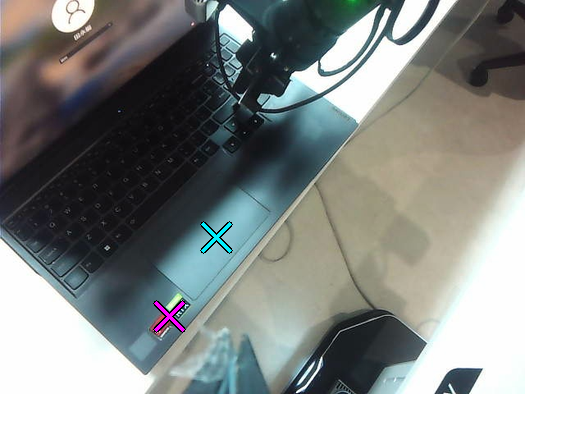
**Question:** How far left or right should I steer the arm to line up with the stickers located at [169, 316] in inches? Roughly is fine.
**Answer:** 3in left

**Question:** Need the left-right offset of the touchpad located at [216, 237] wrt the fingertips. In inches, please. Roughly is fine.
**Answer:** 2in left

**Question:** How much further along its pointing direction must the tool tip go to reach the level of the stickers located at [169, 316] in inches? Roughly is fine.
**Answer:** 8in

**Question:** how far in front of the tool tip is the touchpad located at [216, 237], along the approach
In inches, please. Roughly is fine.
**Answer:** 10in

